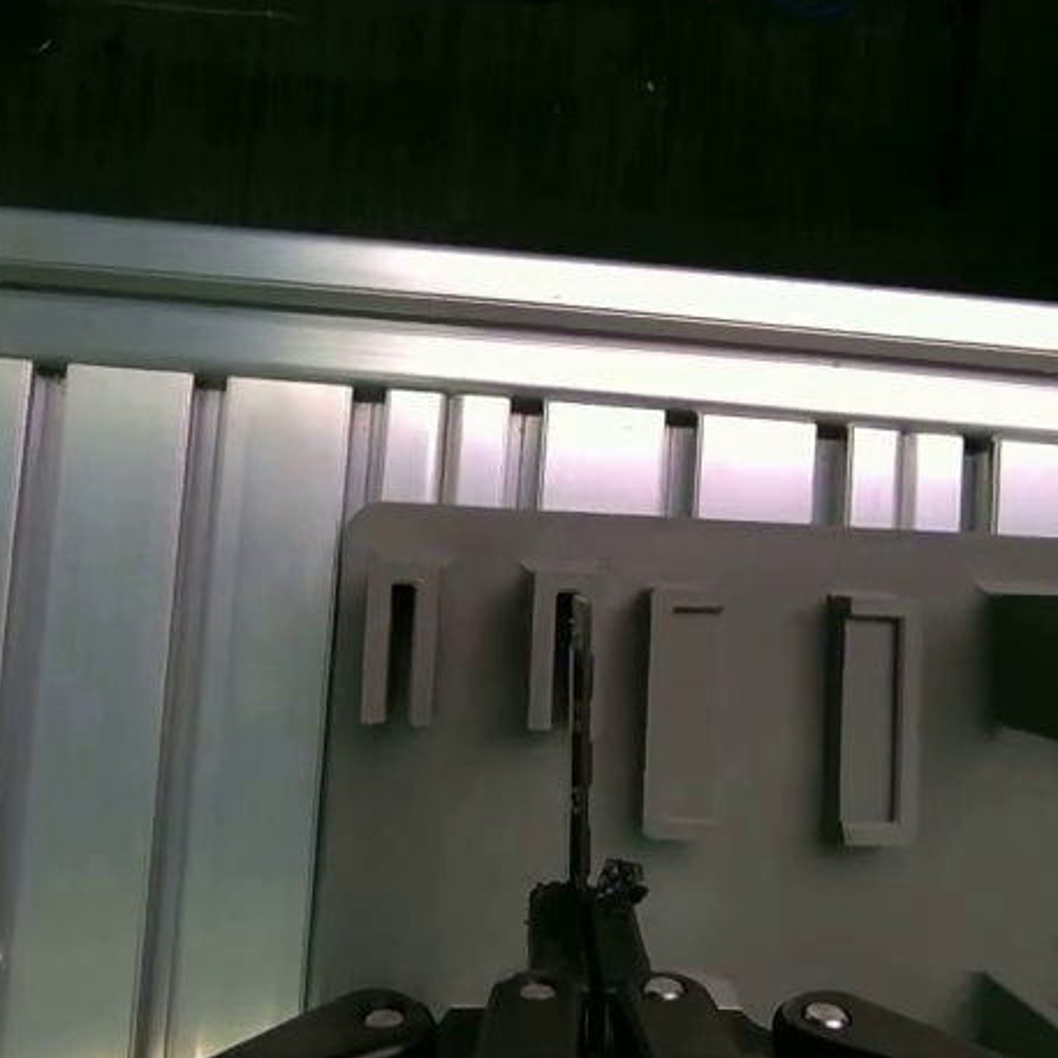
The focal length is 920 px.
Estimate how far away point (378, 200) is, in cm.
103.3
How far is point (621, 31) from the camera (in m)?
1.069
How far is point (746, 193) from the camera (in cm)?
106.6
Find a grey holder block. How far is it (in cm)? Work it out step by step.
Location: (873, 711)
Edge pixels: (873, 596), (873, 846)
Span in pixels = 846 - 596 = 250 px
Actual span: about 5.8 cm
Depth = focal length * actual span / span in pixels = 920 * 5.8 / 250 = 21.3 cm
